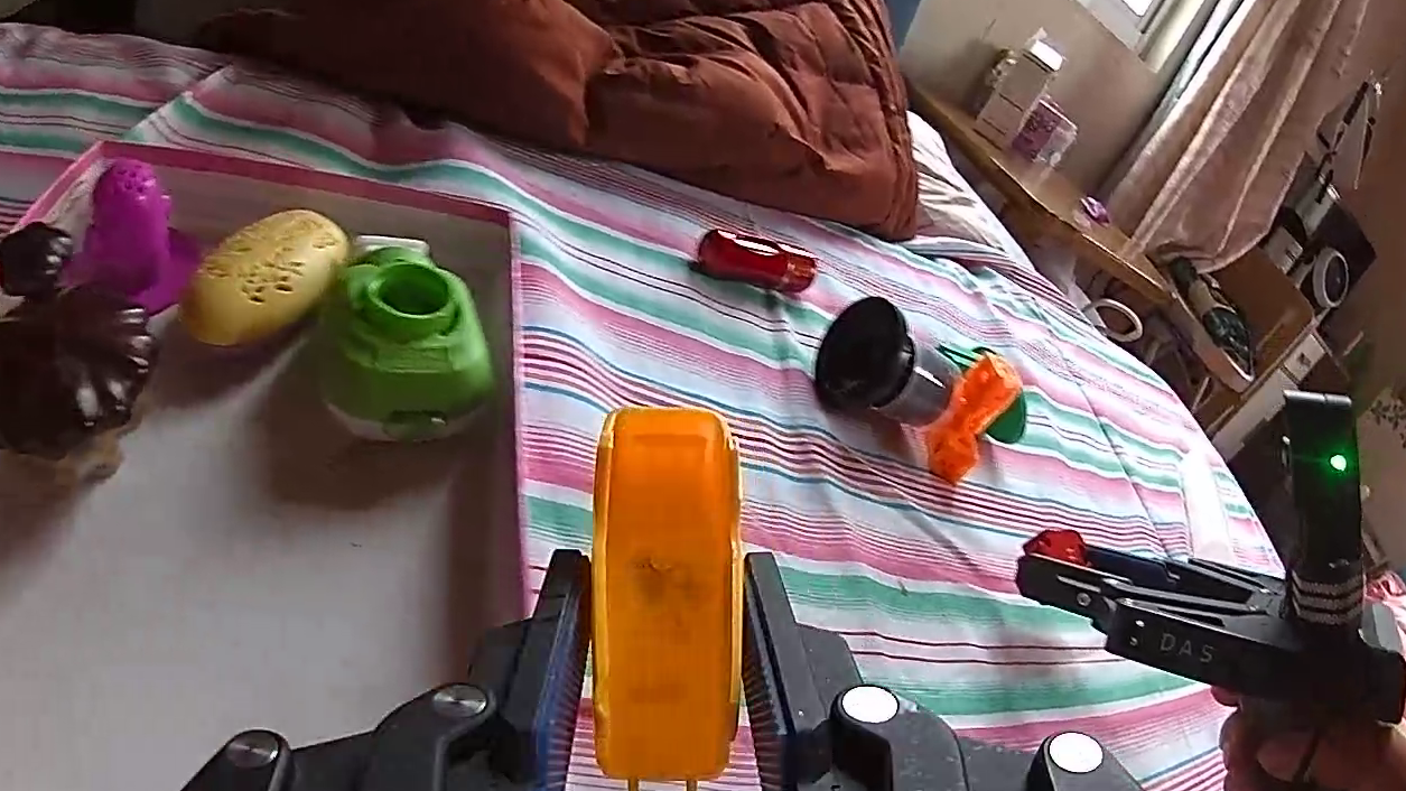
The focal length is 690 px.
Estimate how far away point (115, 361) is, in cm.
14.0
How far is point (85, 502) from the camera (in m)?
0.140
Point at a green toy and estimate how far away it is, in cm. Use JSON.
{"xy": [408, 334], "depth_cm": 18.5}
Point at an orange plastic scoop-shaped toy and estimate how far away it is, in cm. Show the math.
Pixel: (666, 594)
Edge pixels: (592, 603), (742, 603)
Apparent size = 742 - 592 = 150 px
True size ≈ 2.4 cm
Distance = focal length * true size / apparent size = 690 * 2.4 / 150 = 11.0 cm
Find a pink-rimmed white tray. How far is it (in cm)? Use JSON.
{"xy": [502, 323], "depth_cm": 22.4}
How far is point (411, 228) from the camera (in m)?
0.254
